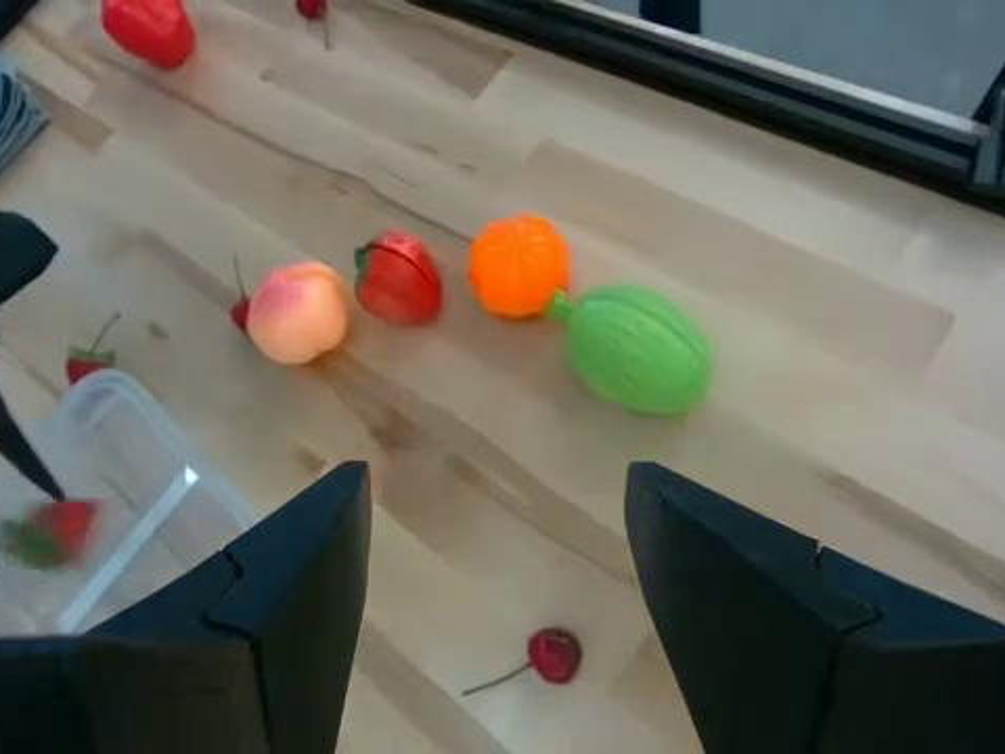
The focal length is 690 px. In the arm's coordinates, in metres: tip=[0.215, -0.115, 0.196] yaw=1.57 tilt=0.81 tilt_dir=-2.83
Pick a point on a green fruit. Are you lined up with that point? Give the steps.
Green fruit: pixel (637, 348)
Where the gripper would land if it went straight down: (626, 601)
Error right in the picture ≈ 0.017 m
Error up in the picture ≈ 0.098 m
Picture right, in the arm's axes = (cos(yaw), sin(yaw)) = (cos(1.57), sin(1.57)) = (0.001, 1.000)
Picture up, in the arm's axes = (-sin(yaw), cos(yaw)) = (-1.000, 0.001)
Move = error right × picture right + error up × picture up = 0.017 × (0.001, 1.000) + 0.098 × (-1.000, 0.001) = (-0.098, 0.017) m
Goal = tip + move = (0.215, -0.115) + (-0.098, 0.017) = (0.117, -0.098) m
Distance to move = √((-0.098)² + 0.017²) = 0.099 m
Lined up (within 0.02 m)? 0.099 ≥ 0.02, so no
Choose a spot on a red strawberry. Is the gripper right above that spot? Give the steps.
Red strawberry: pixel (88, 359)
Where the gripper would land if it went straight down: (626, 601)
Error right in the picture ≈ -0.315 m
Error up in the picture ≈ 0.153 m
Picture right, in the arm's axes = (cos(yaw), sin(yaw)) = (cos(1.57), sin(1.57)) = (0.001, 1.000)
Picture up, in the arm's axes = (-sin(yaw), cos(yaw)) = (-1.000, 0.001)
Move = error right × picture right + error up × picture up = -0.315 × (0.001, 1.000) + 0.153 × (-1.000, 0.001) = (-0.153, -0.315) m
Goal = tip + move = (0.215, -0.115) + (-0.153, -0.315) = (0.062, -0.430) m
Distance to move = √((-0.153)² + (-0.315)²) = 0.350 m
Lined up (within 0.02 m)? 0.350 ≥ 0.02, so no
